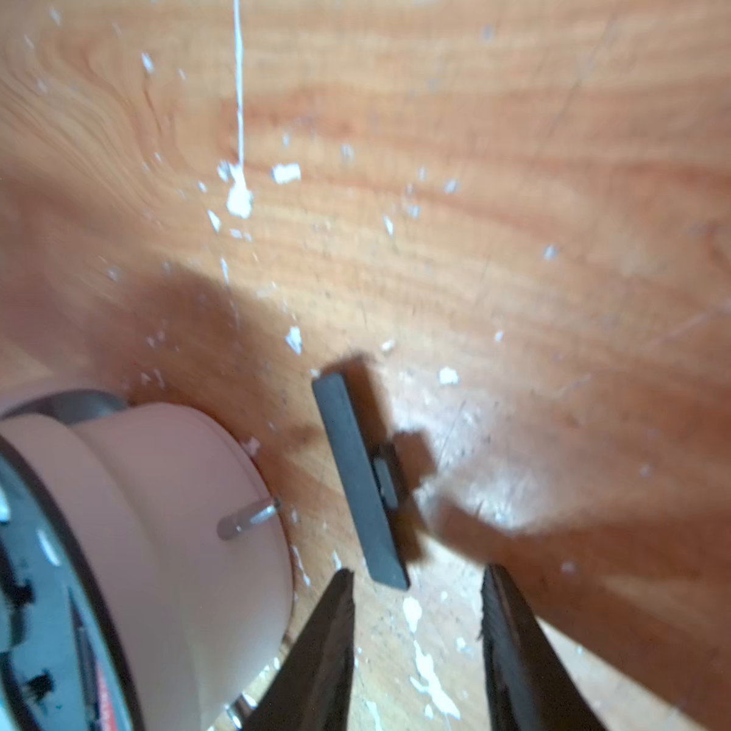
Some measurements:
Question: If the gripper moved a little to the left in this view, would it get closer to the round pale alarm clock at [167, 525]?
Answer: yes

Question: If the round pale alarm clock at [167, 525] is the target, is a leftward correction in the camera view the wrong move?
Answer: no

